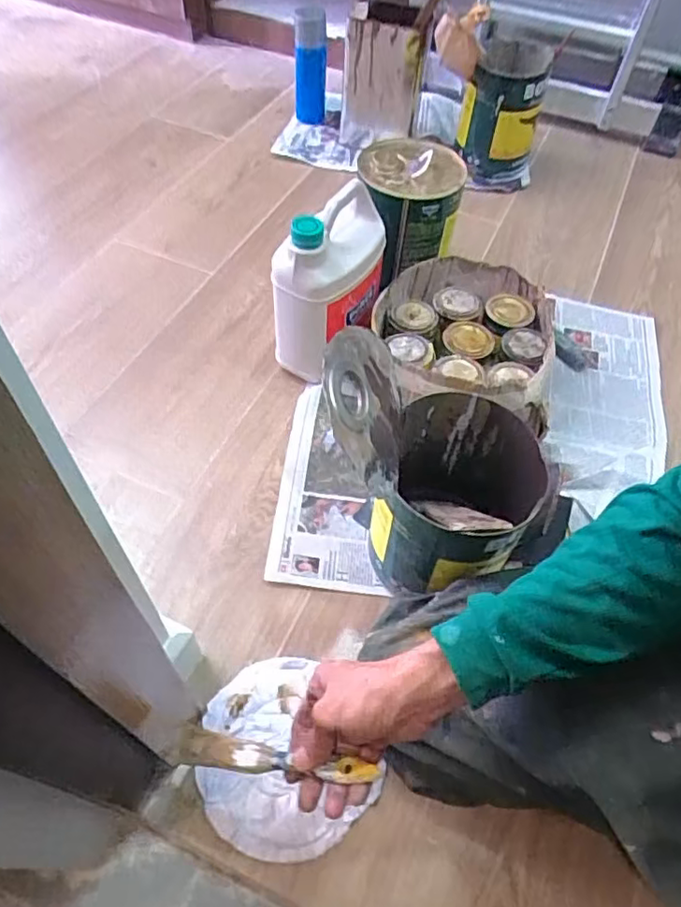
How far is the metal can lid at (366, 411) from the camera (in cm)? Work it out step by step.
Opposite edges: (349, 326), (380, 498)
Actual size across the line of sight ≈ 15.7 cm
Size in the image = √((380 − 349)² + (498 − 326)²) = 175 px
Focal length ≈ 600 px
Depth = focal length × actual size ÷ size in the image = 600 × 15.7 ÷ 175 = 53.8 cm
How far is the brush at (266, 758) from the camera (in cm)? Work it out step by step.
Opposite edges: (179, 742), (373, 781)
Actual size across the line of sight ≈ 15.7 cm
Size in the image = √((373 − 179)² + (781 − 742)²) = 198 px
Depth = focal length × actual size ÷ size in the image = 600 × 15.7 ÷ 198 = 47.6 cm
